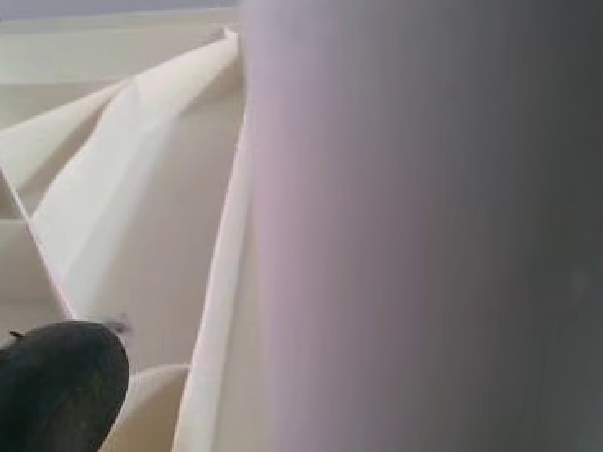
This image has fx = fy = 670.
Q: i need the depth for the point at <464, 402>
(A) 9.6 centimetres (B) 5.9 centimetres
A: (B) 5.9 centimetres
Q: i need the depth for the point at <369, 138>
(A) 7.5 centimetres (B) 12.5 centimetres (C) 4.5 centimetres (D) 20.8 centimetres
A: (A) 7.5 centimetres
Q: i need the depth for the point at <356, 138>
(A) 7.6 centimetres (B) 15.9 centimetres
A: (A) 7.6 centimetres
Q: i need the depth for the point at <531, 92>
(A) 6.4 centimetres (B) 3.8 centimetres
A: (A) 6.4 centimetres
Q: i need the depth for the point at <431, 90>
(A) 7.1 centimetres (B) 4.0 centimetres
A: (A) 7.1 centimetres
